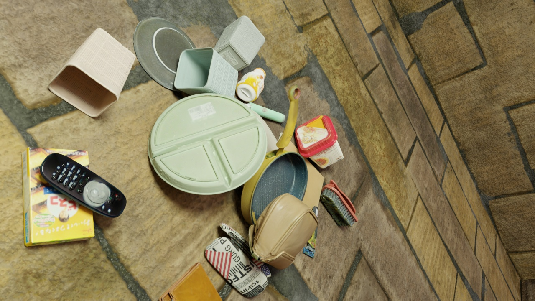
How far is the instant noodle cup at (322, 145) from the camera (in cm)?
111.8
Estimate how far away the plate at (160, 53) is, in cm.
84.4
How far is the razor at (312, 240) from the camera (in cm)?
103.4
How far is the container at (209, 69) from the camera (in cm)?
83.8
